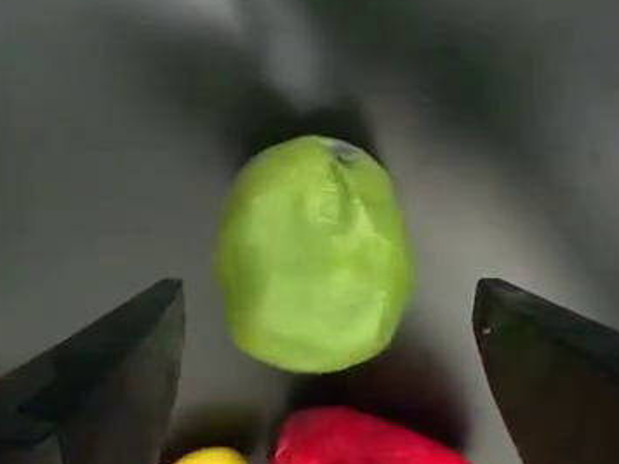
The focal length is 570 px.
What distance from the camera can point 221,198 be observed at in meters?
0.15

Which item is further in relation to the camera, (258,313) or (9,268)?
(9,268)

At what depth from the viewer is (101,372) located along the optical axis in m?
0.07

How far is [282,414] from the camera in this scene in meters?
0.18

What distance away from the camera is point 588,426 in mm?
77

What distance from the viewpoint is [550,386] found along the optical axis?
85 mm

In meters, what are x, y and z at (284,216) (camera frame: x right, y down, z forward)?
(-0.005, -0.003, 0.110)

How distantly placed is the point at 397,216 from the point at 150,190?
6.8cm

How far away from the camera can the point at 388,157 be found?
14.3cm

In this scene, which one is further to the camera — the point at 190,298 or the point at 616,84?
the point at 190,298

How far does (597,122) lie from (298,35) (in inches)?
2.94

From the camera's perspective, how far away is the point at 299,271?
0.361ft

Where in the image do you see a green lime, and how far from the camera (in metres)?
(315, 254), 0.109 metres

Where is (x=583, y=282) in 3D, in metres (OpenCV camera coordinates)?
(0.074, 0.014, 0.156)

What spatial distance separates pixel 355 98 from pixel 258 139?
2.6 cm

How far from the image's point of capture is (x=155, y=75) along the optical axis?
0.14 metres

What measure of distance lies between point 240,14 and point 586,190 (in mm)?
96

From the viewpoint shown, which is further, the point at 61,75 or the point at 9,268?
the point at 9,268
